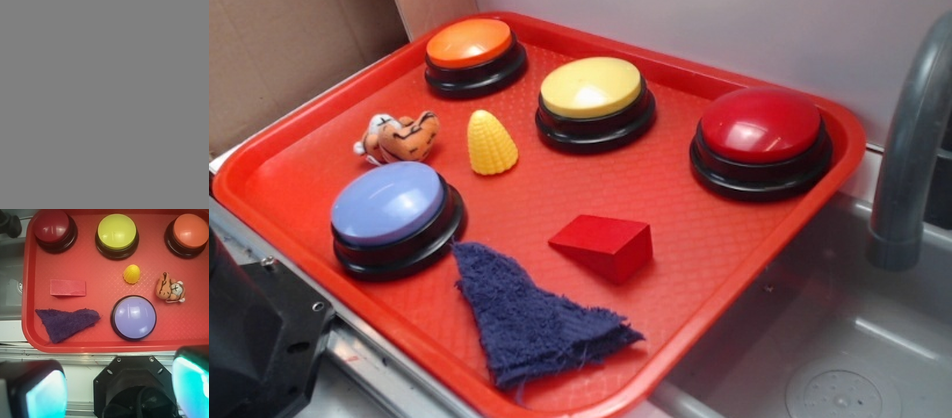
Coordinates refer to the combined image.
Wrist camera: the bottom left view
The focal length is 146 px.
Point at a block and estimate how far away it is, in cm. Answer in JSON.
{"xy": [67, 288], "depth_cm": 27.2}
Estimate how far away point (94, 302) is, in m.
0.284
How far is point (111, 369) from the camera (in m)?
0.258
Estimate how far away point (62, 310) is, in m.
0.283
